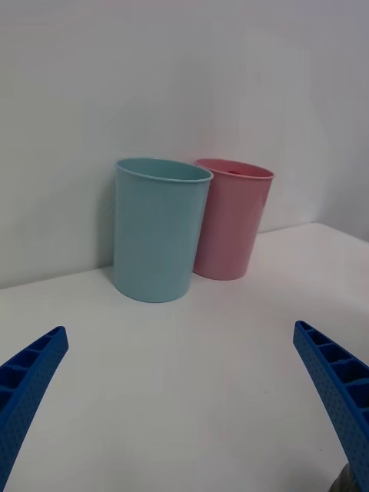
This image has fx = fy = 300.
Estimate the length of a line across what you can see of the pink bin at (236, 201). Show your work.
Physical size ~ 26.5 cm
Edges: (233, 279), (234, 161)
Size in pixels = sqrt((234 - 233)**2 + (279 - 161)**2) = 118 px
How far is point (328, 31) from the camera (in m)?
0.715
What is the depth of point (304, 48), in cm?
69.4
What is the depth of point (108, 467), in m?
0.284
